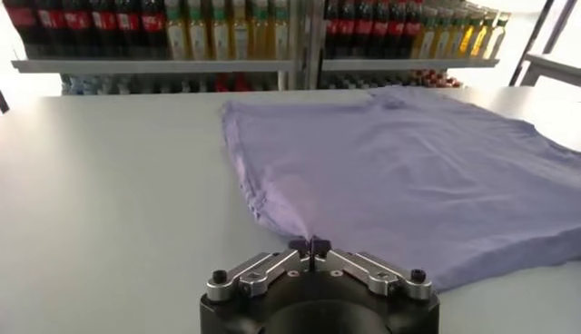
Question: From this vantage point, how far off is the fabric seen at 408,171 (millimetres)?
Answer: 406 mm, roughly.

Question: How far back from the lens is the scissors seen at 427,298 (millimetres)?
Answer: I don't see any scissors in this image.

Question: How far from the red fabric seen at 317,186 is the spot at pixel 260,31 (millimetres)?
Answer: I can't spot any red fabric.

